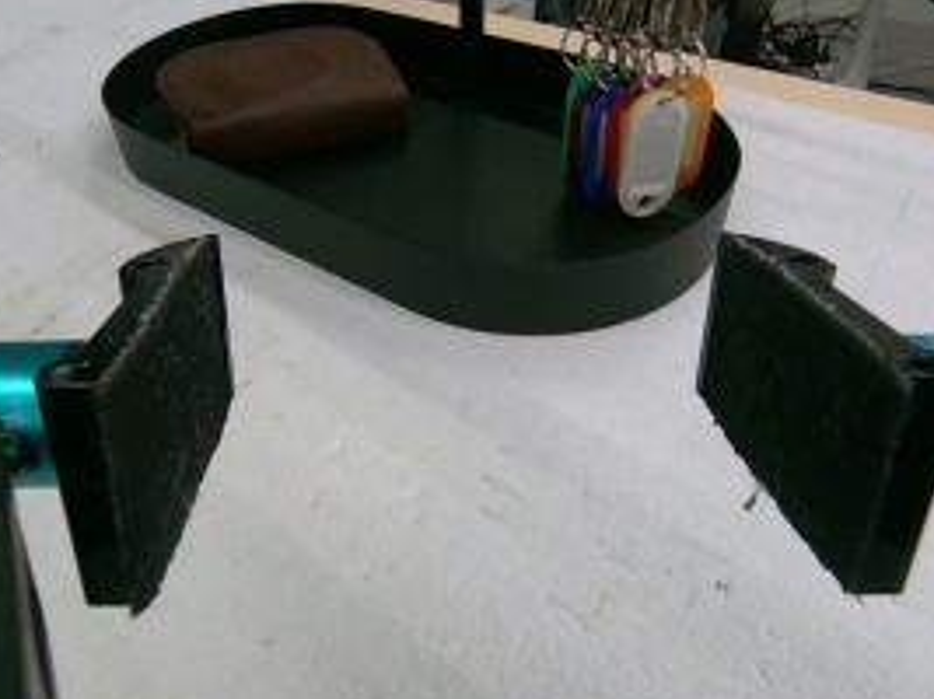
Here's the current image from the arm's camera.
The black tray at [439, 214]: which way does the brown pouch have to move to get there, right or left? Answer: right
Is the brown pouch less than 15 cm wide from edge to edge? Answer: yep
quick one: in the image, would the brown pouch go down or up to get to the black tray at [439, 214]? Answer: down
